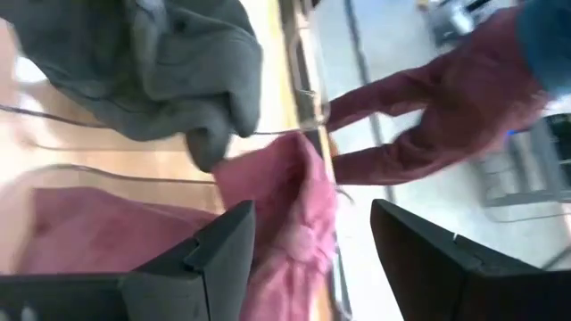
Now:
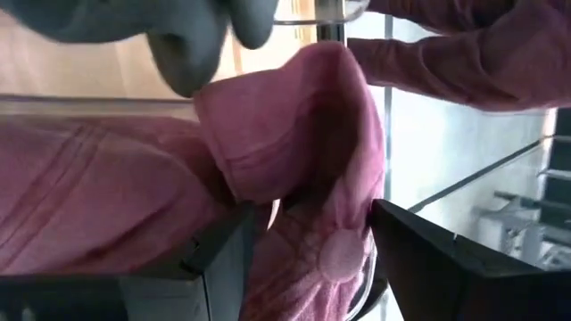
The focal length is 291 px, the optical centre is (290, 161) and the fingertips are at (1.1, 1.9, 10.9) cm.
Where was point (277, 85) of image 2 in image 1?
[263, 157]
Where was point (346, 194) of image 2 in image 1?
[301, 206]
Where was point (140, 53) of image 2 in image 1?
[175, 168]
